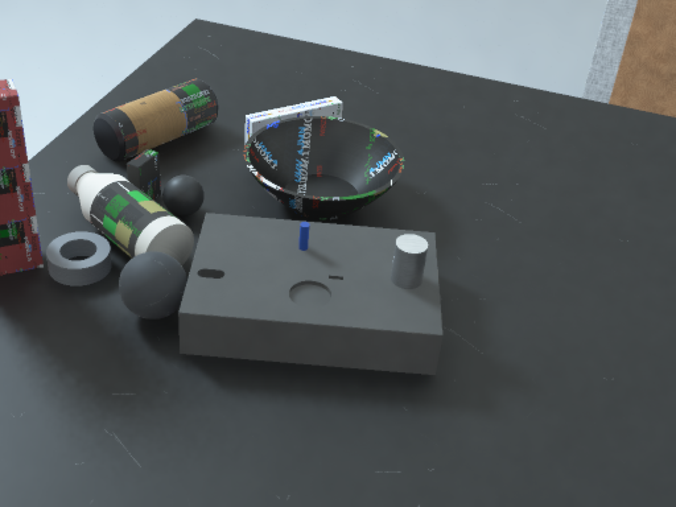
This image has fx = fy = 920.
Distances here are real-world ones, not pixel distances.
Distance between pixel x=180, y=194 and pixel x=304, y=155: 15.9 cm
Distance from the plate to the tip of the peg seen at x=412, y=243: 3.8 cm
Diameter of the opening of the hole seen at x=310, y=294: 3.5 cm
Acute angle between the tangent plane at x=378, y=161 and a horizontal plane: 52 degrees
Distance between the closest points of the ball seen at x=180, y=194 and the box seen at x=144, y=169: 1.6 cm
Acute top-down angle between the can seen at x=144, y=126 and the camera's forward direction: 39 degrees
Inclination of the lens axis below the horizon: 37 degrees
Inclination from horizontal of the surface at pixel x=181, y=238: 90 degrees
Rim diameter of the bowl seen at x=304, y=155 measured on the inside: 15.1 cm
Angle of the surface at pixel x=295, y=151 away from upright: 41 degrees
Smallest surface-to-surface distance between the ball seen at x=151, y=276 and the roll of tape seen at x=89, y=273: 3.8 cm
